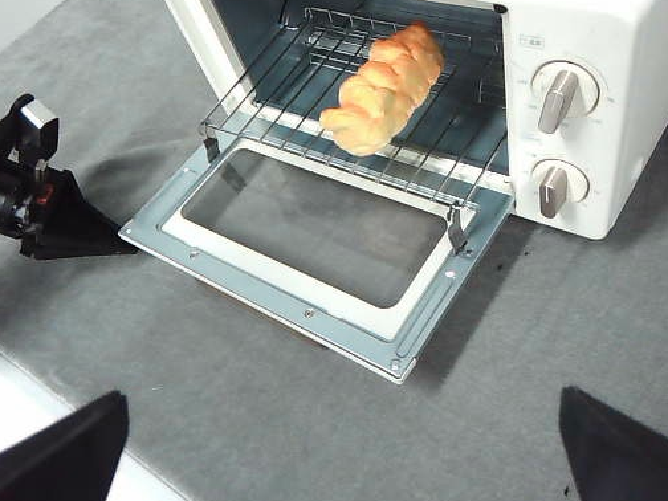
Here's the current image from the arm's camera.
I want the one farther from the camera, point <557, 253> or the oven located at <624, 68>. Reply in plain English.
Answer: For point <557, 253> versus the oven located at <624, 68>, the deeper object is point <557, 253>.
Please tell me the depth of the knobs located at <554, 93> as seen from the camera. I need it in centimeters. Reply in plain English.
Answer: Looking through the camera, the knobs located at <554, 93> is about 31.5 centimeters away.
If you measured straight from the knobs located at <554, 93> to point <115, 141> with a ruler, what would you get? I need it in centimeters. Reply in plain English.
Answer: Point <115, 141> lies at a distance from the knobs located at <554, 93> of about 50.0 centimeters.
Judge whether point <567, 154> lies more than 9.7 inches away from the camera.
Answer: Yes
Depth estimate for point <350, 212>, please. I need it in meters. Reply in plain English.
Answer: Seen from the camera, point <350, 212> lies at a depth of 0.522 meters.
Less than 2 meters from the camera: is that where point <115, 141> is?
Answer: Yes
